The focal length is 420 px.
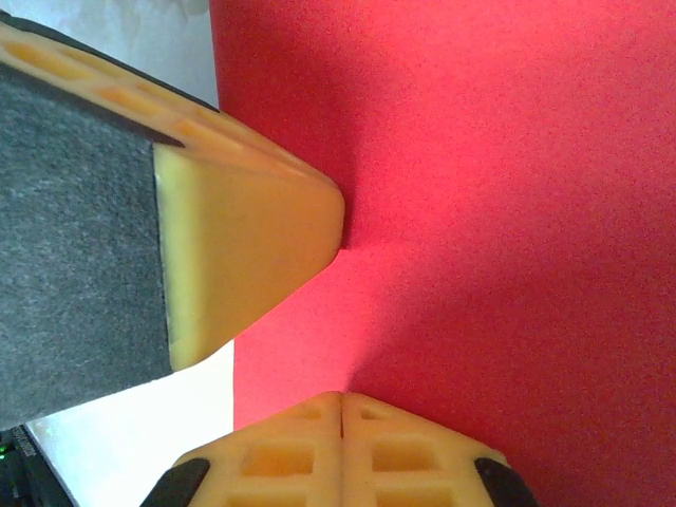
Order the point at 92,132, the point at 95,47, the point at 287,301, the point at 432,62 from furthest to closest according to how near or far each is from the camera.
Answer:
the point at 95,47 > the point at 287,301 > the point at 432,62 > the point at 92,132

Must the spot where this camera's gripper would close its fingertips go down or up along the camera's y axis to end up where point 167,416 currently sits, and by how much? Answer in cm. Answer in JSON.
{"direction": "down", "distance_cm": 2.5}

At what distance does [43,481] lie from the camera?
295 mm

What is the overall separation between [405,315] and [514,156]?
1.36 inches

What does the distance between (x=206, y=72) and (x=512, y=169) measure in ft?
0.275

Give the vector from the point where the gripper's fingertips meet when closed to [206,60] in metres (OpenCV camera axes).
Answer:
(-0.035, -0.087, 0.014)

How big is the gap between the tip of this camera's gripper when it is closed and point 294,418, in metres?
0.019

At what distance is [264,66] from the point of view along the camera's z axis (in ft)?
0.308

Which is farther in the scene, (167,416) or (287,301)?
(167,416)

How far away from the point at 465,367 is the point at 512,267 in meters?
0.020

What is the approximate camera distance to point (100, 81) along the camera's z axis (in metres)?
0.063

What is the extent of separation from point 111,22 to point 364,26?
4.25 inches

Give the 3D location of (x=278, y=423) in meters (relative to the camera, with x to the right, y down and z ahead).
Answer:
(-0.011, 0.030, 0.076)

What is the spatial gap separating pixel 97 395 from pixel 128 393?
0.133 m

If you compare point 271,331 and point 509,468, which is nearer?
point 509,468

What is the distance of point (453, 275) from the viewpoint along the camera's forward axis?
72mm

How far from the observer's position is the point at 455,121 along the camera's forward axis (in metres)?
0.068

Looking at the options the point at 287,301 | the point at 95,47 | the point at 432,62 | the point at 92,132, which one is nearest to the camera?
the point at 92,132

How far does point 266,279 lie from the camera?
0.225 ft

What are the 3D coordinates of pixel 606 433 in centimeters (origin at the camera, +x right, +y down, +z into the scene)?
(4.0, 2.6, 6.1)

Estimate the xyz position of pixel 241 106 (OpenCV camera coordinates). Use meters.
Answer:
(-0.024, -0.037, 0.101)

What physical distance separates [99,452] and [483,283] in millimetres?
233

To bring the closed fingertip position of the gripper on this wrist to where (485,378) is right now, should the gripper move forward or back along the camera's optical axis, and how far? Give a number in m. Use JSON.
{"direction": "back", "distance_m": 0.022}

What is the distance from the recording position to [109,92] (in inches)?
2.42

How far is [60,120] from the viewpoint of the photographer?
1.80 inches

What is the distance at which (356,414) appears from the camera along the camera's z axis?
0.079 m

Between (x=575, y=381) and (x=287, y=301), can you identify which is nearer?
(x=575, y=381)
